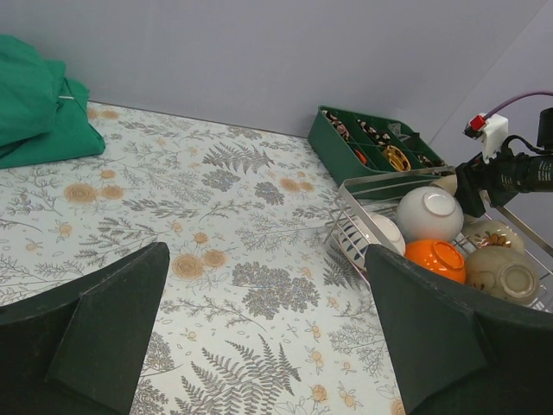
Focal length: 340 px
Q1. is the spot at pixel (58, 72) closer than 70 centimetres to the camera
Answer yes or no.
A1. yes

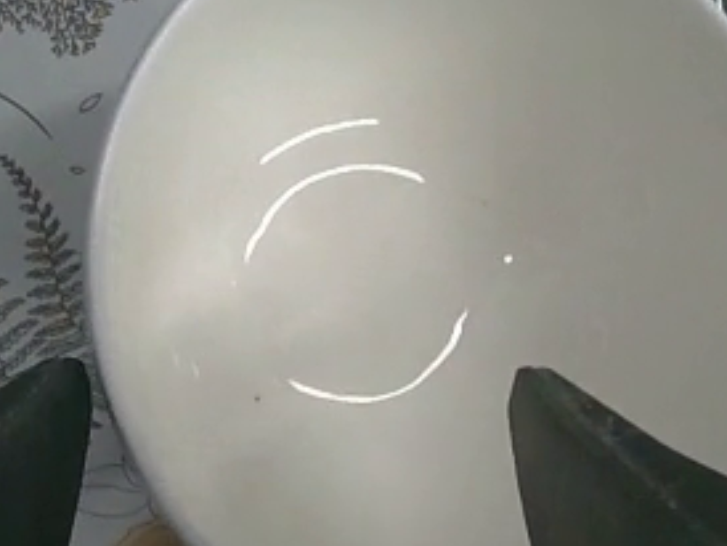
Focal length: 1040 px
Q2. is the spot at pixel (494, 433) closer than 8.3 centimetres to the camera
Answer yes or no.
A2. no

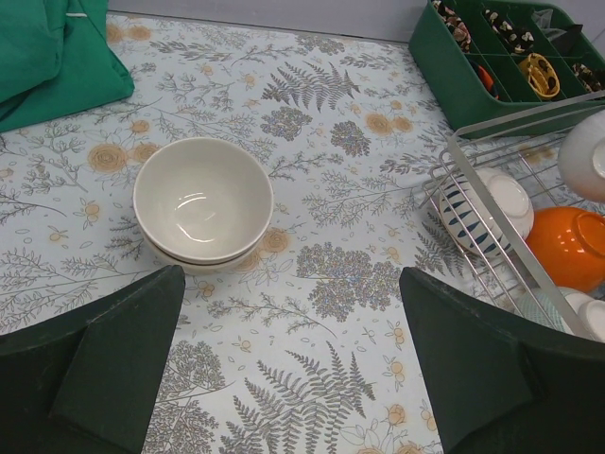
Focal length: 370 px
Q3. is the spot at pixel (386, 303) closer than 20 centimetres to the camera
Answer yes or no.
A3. no

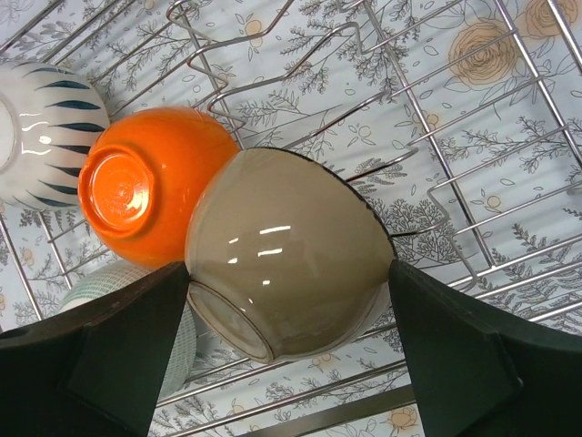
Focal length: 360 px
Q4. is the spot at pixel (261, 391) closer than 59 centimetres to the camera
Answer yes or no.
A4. yes

